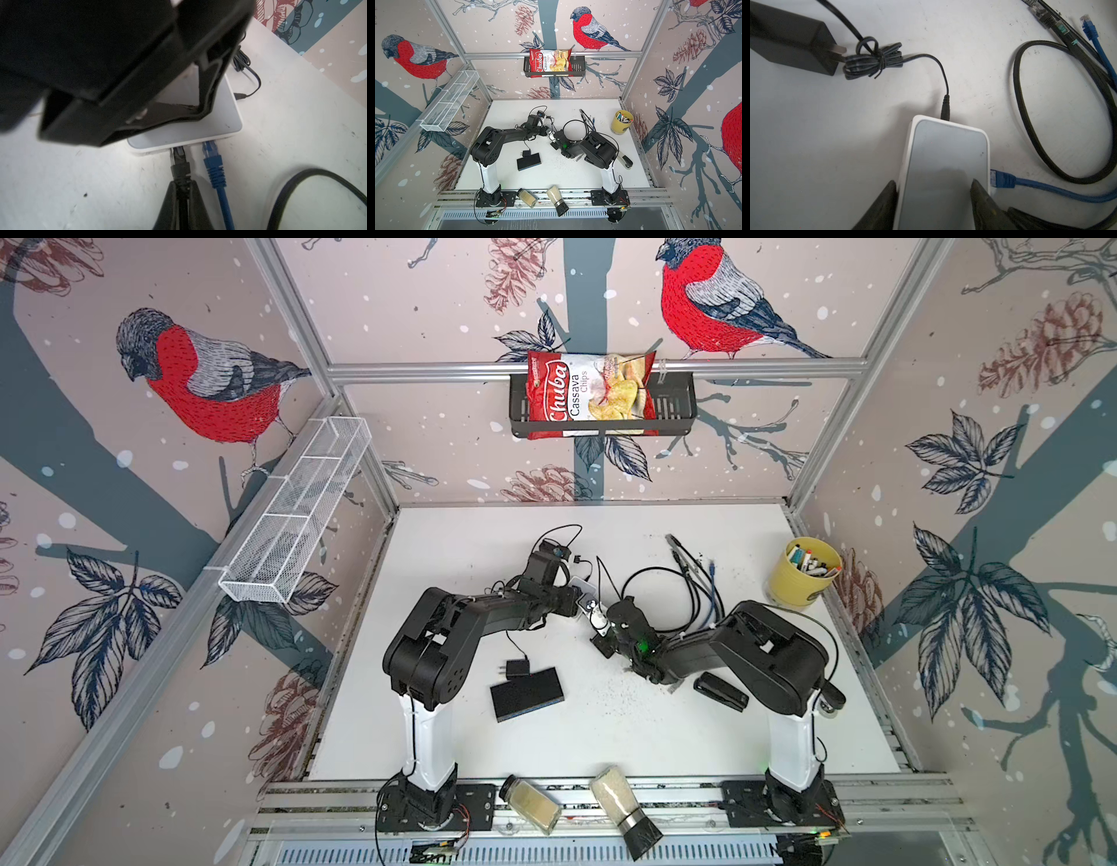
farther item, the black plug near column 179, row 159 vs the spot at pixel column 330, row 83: The spot at pixel column 330, row 83.
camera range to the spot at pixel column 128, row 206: 8.7 centimeters.
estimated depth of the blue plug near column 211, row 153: 10.7 centimeters.
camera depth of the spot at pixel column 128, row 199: 8.9 centimeters.
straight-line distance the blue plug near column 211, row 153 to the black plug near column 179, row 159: 2.8 centimeters.
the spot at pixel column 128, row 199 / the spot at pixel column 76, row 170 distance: 4.0 centimeters.
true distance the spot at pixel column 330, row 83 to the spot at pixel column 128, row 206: 41.9 centimeters.
